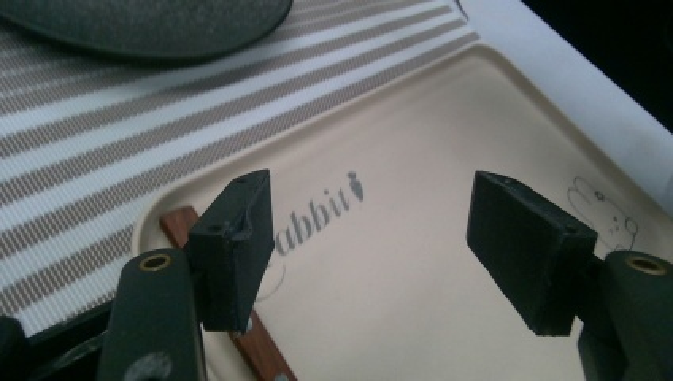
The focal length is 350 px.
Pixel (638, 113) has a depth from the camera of 44.3 cm.
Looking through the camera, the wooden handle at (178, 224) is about 15.7 cm away.
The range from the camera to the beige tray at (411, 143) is 25.6 cm.
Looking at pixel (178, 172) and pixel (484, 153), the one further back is pixel (484, 153).
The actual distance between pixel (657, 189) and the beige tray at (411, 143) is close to 30.8 cm.
